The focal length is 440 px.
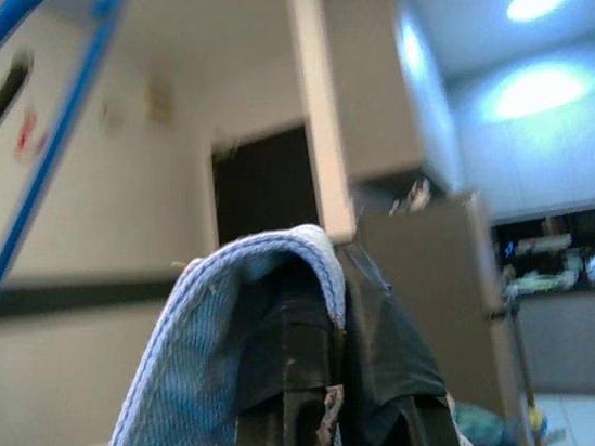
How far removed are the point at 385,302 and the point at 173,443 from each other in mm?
46

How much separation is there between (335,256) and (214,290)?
24 millimetres

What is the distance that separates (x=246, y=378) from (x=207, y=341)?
0.043 feet

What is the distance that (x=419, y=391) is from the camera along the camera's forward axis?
0.064 metres

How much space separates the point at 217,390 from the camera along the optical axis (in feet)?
0.265

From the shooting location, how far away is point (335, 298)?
0.075 m

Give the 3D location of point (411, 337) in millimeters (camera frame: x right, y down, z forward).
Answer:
(18, 18, 71)

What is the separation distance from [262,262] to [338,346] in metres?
0.020

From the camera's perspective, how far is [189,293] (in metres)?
0.075

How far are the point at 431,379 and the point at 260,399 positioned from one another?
0.025 m

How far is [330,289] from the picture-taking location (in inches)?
2.97

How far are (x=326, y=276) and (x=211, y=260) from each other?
0.020 metres

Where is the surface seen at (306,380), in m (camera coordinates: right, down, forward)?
(0.001, 0.022, 0.062)

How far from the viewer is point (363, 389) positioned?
65 mm

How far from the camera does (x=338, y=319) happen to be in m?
0.074

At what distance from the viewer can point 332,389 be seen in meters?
0.065

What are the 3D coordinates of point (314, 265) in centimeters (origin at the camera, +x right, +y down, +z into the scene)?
(0.3, 0.7, 7.7)

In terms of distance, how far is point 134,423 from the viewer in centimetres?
7.5
